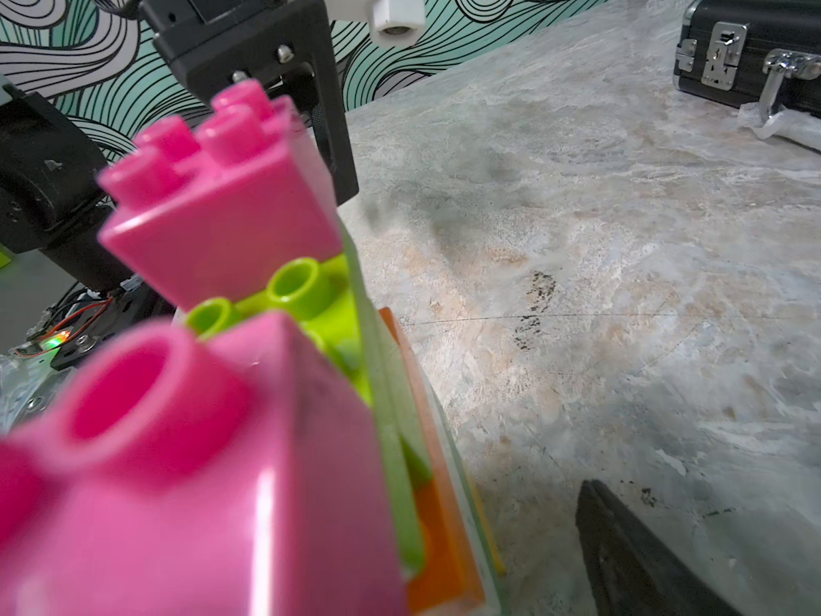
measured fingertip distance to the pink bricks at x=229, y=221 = 8 cm
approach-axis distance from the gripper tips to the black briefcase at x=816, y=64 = 20 cm
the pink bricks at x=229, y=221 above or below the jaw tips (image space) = above
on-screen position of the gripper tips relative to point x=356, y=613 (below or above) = above
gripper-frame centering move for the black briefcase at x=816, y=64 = 24 cm to the right and 11 cm up
